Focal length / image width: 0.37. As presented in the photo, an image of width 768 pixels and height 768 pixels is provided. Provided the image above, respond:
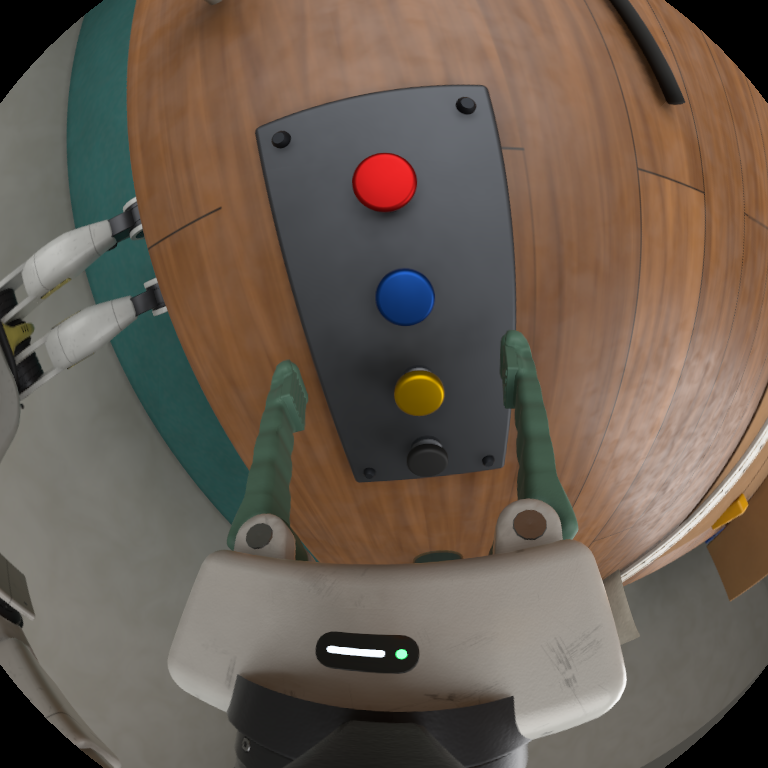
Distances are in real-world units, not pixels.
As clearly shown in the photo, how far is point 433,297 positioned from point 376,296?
0.141 ft

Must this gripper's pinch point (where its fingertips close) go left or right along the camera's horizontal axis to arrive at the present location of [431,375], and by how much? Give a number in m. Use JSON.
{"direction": "right", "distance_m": 0.032}

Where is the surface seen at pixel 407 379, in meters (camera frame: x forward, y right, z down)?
(0.247, 0.020, -0.004)

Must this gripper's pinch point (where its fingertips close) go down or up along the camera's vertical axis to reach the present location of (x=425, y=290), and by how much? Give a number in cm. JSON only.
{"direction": "up", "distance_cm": 5.9}

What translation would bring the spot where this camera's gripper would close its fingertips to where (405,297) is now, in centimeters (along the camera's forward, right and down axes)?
(3.2, 0.7, -5.4)

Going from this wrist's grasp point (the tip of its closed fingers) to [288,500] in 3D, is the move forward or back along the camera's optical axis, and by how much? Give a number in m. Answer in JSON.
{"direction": "back", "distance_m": 0.070}

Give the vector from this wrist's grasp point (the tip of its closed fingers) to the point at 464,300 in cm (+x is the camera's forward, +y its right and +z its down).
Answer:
(5.7, 6.0, -6.1)

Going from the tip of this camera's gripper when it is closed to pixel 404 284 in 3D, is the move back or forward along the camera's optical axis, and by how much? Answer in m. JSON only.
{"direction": "forward", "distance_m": 0.026}

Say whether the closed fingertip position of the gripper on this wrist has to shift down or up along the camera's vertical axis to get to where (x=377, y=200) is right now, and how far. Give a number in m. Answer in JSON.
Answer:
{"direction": "up", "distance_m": 0.116}

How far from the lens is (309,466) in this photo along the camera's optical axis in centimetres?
37.8

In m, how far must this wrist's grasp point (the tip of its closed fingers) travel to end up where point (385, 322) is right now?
0.085

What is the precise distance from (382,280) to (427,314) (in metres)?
0.043

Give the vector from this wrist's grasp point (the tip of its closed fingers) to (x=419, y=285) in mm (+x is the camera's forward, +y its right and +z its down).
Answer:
(26, 17, -62)

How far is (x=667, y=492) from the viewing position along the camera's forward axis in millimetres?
417

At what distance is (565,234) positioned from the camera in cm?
20.3

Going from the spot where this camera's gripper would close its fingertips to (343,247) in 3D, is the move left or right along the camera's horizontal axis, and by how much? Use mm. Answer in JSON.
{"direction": "left", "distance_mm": 43}

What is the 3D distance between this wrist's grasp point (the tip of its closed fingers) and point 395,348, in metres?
0.088

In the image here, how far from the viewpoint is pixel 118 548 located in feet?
3.146

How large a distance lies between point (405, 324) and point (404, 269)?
0.043m

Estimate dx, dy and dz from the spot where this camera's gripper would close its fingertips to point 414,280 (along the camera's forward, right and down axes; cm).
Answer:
(2.4, 1.3, -6.5)
